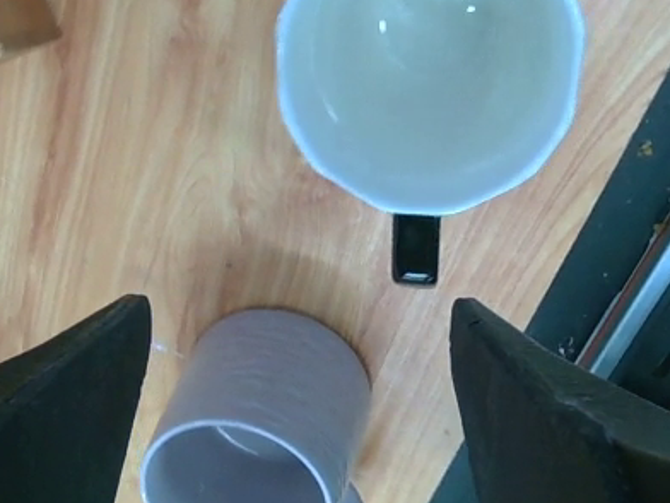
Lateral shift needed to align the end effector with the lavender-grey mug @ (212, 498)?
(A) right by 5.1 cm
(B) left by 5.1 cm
B
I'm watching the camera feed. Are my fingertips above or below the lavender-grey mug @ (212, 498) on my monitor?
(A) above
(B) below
A
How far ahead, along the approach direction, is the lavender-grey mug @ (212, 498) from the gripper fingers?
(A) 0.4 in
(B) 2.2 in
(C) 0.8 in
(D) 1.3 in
D
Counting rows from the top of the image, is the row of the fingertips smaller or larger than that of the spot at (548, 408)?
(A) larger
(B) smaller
B
